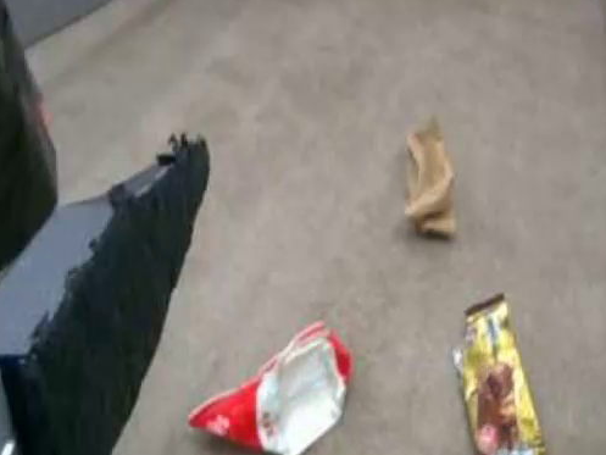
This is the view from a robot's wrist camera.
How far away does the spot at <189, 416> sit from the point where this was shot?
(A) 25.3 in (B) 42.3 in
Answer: (A)
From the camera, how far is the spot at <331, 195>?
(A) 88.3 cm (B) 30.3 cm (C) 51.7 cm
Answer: (A)
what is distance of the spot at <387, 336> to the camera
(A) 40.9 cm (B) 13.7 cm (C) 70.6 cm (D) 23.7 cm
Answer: (C)
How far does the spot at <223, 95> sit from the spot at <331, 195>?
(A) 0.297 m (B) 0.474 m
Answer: (A)
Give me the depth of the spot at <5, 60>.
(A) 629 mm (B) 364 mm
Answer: (B)
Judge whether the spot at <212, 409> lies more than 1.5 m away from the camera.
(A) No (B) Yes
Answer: (A)
